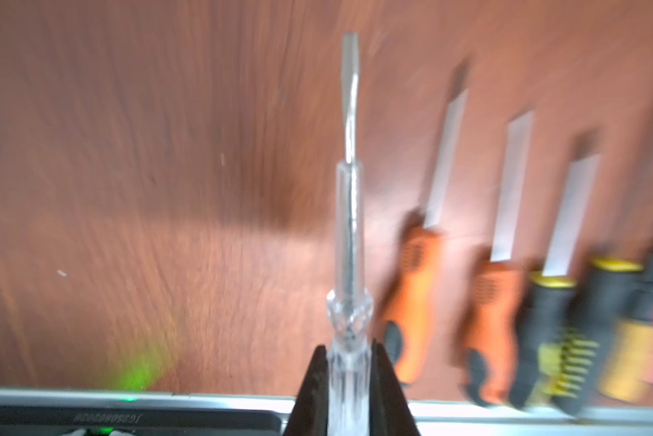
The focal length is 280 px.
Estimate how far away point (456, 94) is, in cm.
12.7
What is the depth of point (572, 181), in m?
0.146
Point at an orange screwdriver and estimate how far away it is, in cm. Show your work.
Position in the image: (491, 344)
Opposite edges: (485, 405), (509, 124)
Apparent span = sqrt((509 - 485)^2 + (405 - 124)^2) = 282 px
Real span ≈ 15.9 cm
Distance from the camera = focal length * real span / apparent span = 280 * 15.9 / 282 = 15.8 cm
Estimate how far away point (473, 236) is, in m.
0.152
